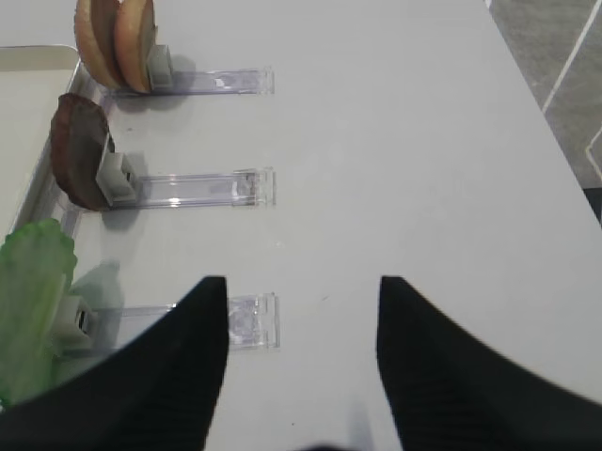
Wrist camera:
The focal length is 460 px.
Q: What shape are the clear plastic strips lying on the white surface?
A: They are long, narrow rectangles.
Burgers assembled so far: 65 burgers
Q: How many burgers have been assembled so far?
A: So far, 65 burgers have been assembled.
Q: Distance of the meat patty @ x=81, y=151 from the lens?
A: 13.5 inches
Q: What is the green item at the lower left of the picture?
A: A lettuce leaf, likely a toy
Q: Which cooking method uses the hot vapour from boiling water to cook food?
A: Steaming
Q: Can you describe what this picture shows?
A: Burger ingredients that look like toys, including bun pieces, a brown patty and a green leaf, stand along the left of a white surface beside clear plastic strips, with two dark gripper fingers at the bottom.
